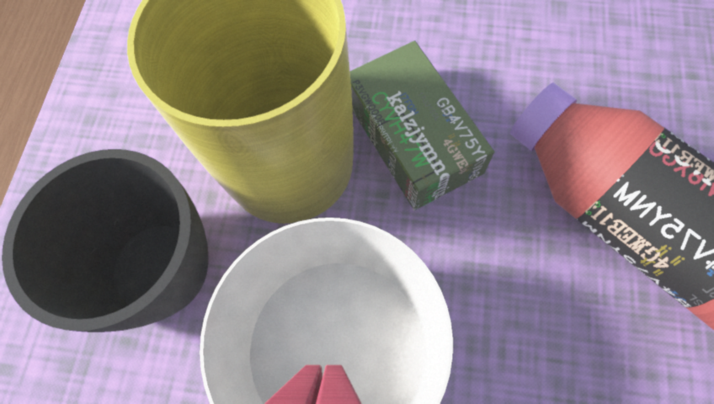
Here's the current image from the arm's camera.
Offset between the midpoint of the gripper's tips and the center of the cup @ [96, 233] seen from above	107 mm
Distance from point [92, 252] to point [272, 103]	113 mm
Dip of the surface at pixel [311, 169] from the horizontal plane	89°
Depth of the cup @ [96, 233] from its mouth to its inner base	56 mm
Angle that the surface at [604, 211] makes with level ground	68°
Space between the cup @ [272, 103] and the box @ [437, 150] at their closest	8 mm
